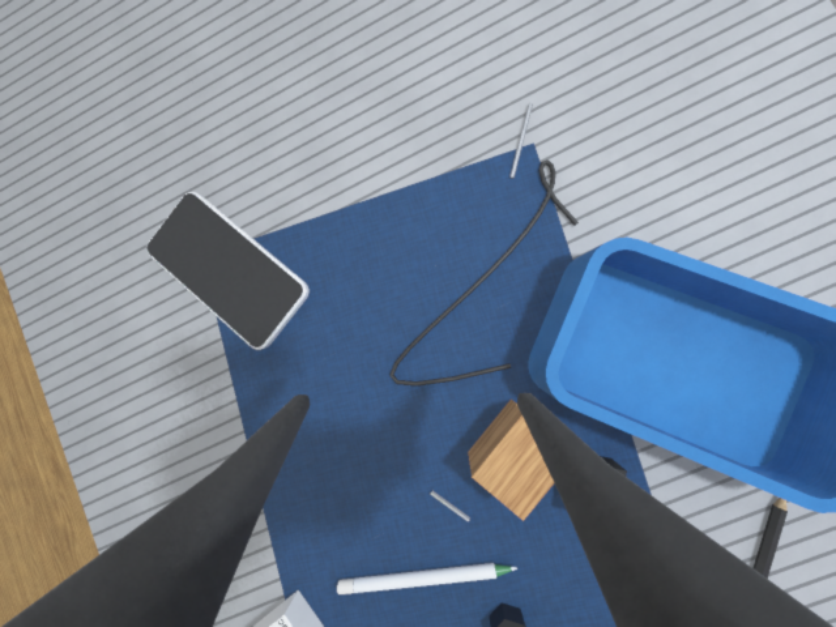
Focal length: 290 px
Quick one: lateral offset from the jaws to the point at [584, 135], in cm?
right: 14.1 cm
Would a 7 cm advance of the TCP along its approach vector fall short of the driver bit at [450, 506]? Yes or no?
no
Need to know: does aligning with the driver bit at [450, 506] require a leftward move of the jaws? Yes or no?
no
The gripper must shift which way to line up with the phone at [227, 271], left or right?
left
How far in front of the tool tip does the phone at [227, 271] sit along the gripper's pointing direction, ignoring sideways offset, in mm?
141 mm
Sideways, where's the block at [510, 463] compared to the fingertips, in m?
right: 0.064 m
